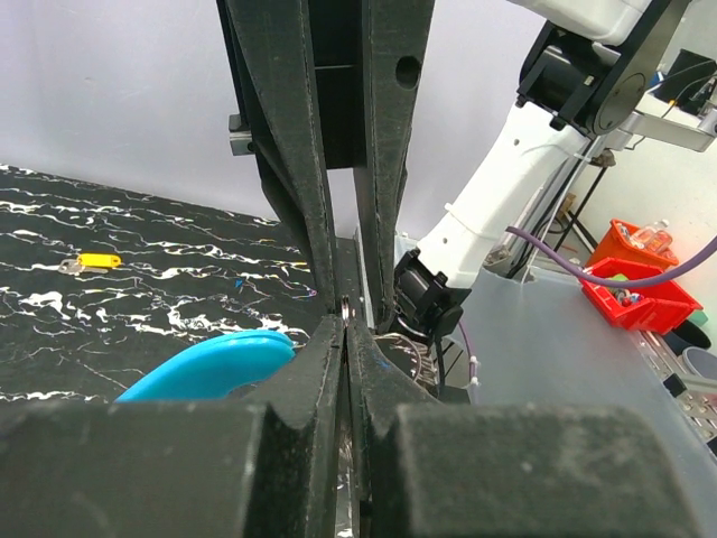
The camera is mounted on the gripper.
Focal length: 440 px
Query: Given the surface at (x=626, y=105) and the surface at (x=548, y=372), return the one farther from the camera.
Result: The surface at (x=548, y=372), it's more distant.
Query: How far back from the surface at (x=658, y=37) is the surface at (x=80, y=279) along the optical axis (centimetres)?
Result: Close to 18.0 centimetres.
Query: Am I right that the surface at (x=690, y=220) is closer to the camera than the surface at (x=26, y=43), or not? (yes/no)
Result: No
Query: What's the straight distance from the surface at (x=26, y=43) over to the surface at (x=658, y=37) (centimetres)?
Result: That's roughly 73.5 centimetres.
